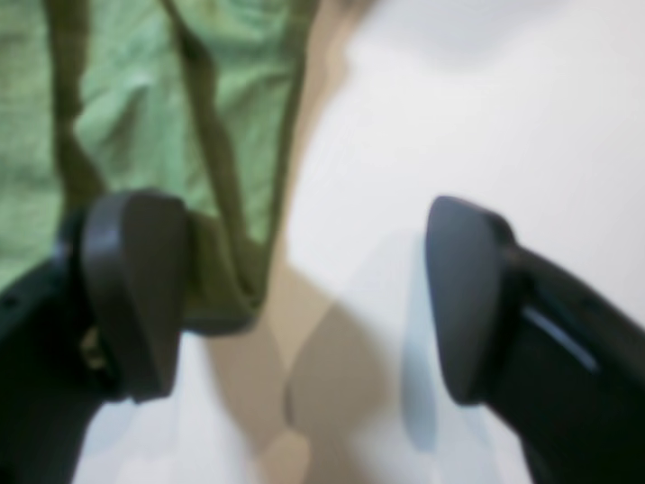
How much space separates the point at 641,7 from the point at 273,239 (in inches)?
4.36

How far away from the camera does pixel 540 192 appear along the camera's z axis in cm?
12.4

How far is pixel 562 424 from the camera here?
0.07 meters

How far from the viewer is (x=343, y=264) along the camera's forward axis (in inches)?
4.85

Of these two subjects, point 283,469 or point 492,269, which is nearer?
point 492,269

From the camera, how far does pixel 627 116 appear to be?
0.13m

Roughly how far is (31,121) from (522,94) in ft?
0.39

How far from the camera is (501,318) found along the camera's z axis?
0.246 feet

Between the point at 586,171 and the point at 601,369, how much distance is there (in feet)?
0.25

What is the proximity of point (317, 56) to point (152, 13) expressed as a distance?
0.04 m

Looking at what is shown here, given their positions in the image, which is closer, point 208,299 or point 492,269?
point 492,269

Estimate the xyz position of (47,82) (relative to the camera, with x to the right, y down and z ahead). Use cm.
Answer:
(-6.6, -3.8, 11.7)

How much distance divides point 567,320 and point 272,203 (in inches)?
2.96

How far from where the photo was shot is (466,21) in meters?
0.13

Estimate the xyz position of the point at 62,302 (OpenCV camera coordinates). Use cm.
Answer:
(-3.9, 0.9, 7.2)

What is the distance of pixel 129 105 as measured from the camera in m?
0.12

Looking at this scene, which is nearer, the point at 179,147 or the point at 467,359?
the point at 467,359

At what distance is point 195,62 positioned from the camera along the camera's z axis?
0.408 feet

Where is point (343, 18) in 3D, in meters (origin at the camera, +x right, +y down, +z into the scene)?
(0.005, -0.059, 0.134)

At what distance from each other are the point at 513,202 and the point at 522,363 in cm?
5.8

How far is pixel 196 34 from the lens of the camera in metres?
0.12
